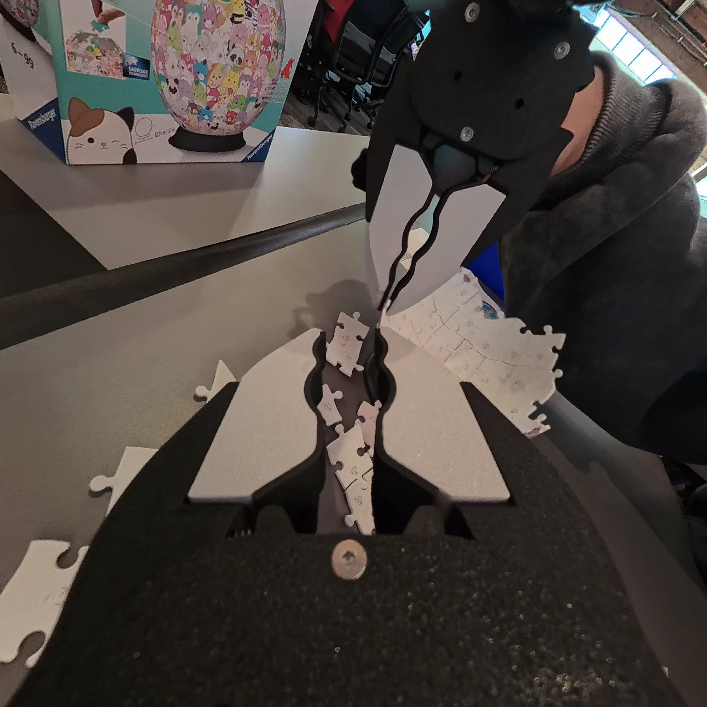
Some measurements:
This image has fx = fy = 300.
> For the log: distance between the puzzle box @ [168, 84] and the grey sleeve @ [589, 180], in inches? A rough figure will do.
12
> How far from the camera would you say the point at [255, 377] is, in inches? A rough figure will do.
4
> At what distance from the camera does the grey sleeve @ [589, 180] appear, in inches? A rough figure will do.
8
> What is the depth value of the puzzle box @ [168, 84], in inches? A rough figure will do.
8
> Could you estimate how much farther the point at [453, 357] is from the camera than the point at [449, 53], in inches? A rough figure will do.
4
